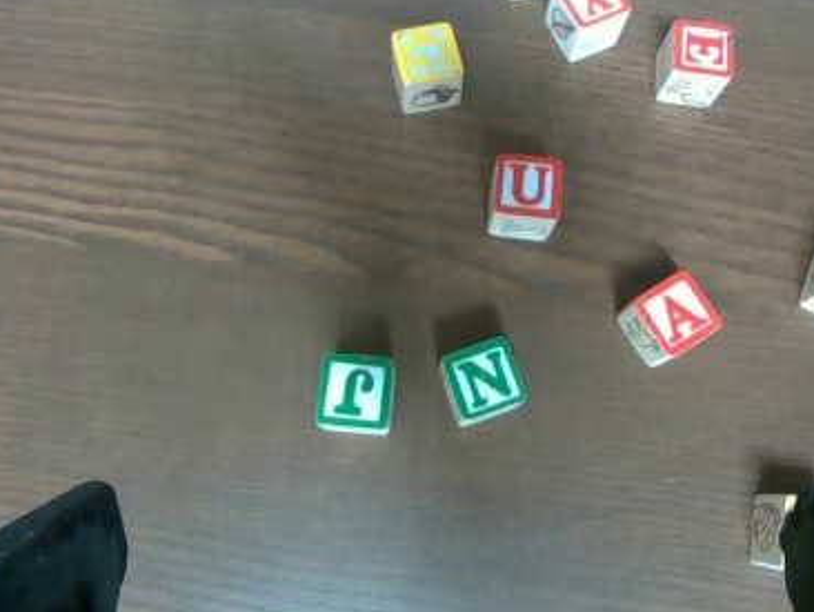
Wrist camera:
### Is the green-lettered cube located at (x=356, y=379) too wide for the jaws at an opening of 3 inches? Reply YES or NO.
NO

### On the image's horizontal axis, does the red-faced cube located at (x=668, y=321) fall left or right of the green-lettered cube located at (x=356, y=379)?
right

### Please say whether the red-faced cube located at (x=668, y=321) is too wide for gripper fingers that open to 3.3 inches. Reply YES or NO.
NO

